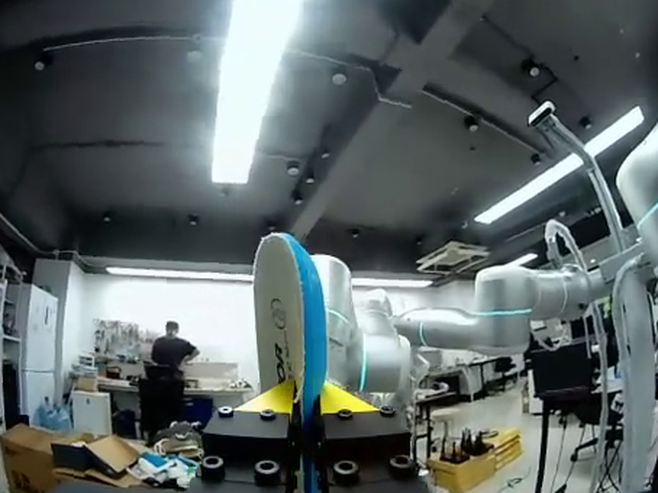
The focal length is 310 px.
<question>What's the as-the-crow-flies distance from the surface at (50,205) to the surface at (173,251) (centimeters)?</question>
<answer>220.7</answer>
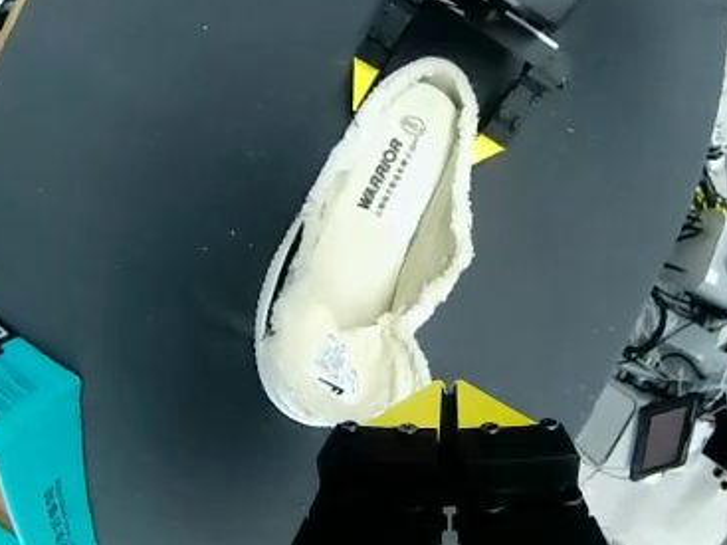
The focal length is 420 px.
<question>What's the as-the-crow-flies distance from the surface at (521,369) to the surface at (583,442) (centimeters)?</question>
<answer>91.7</answer>
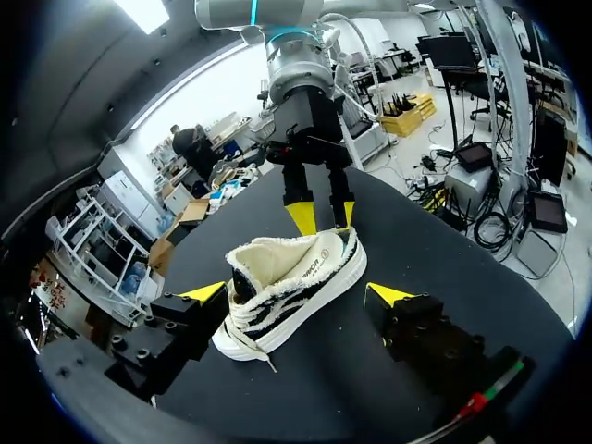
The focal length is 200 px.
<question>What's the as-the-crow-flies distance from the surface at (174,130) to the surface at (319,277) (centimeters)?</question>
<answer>428.4</answer>
